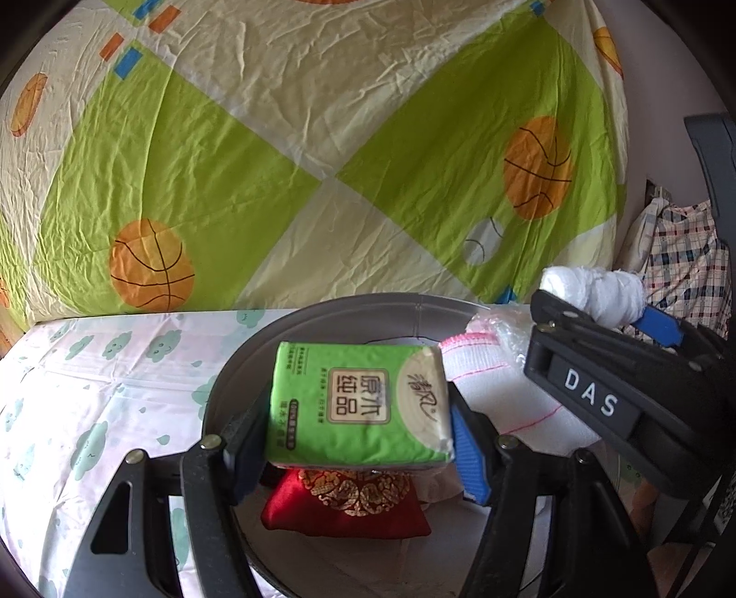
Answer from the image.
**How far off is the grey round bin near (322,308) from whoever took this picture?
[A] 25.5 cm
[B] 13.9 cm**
A

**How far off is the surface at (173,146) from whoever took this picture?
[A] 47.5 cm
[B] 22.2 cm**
B

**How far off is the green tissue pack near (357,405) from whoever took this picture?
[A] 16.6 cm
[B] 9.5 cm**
B

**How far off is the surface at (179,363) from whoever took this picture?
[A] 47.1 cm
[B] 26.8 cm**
B

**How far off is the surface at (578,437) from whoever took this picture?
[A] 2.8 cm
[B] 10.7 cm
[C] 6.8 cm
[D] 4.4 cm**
B

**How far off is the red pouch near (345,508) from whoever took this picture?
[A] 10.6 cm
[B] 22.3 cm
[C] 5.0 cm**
A

